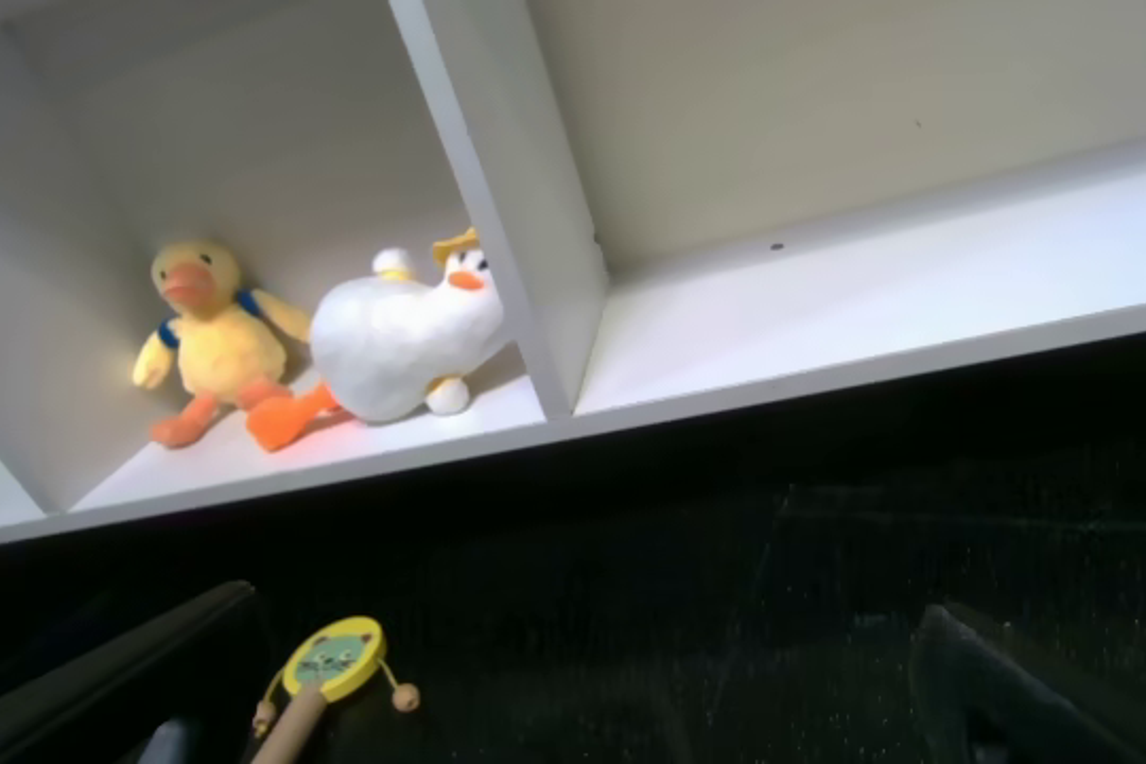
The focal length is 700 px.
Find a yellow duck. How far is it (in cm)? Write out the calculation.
Pixel: (232, 357)
Opposite edges: (205, 432), (237, 265)
Size in pixels = √((237 − 205)² + (432 − 265)²) = 170 px
Real size ≈ 11.2 cm
Depth = focal length × real size / size in pixels = 700 × 11.2 / 170 = 46.1 cm
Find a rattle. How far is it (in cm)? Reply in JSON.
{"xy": [336, 661], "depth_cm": 33.2}
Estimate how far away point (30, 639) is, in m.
0.46
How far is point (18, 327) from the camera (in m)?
0.40
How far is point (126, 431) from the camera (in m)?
0.44
